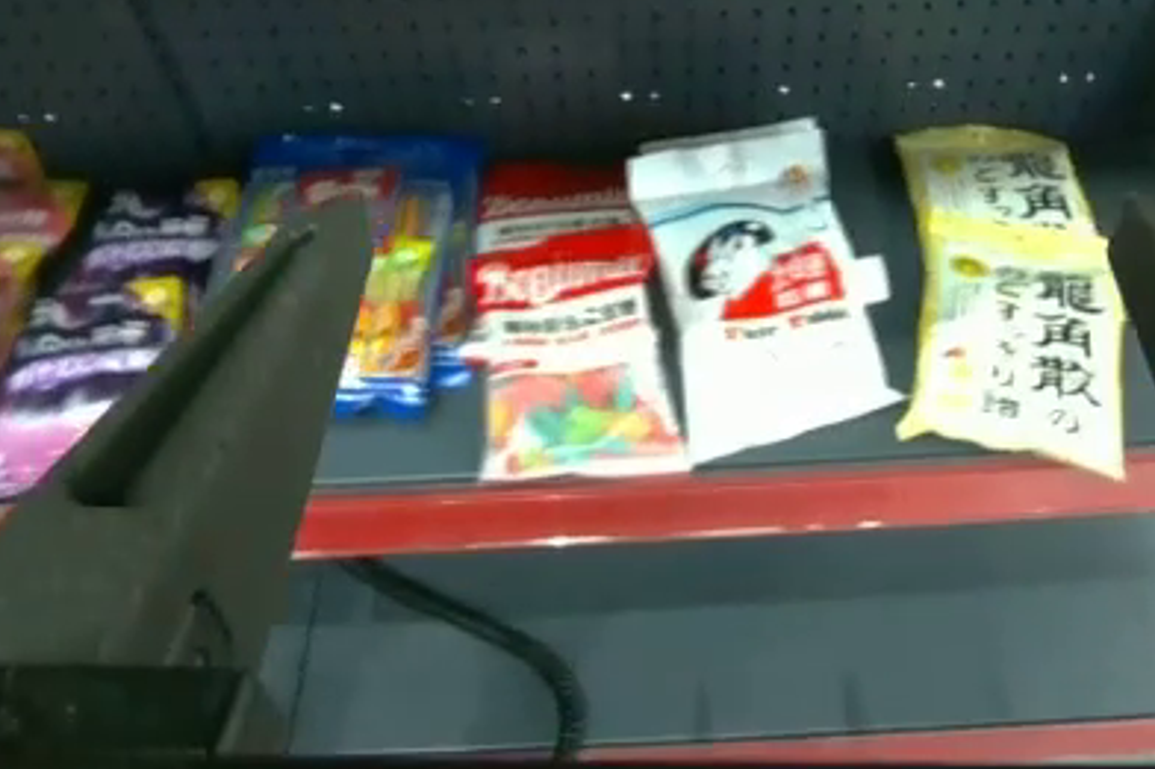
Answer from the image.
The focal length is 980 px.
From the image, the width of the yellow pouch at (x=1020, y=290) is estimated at 13 centimeters.
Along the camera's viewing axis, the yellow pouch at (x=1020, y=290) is 66 centimeters out.
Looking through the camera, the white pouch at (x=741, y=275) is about 64 centimeters away.
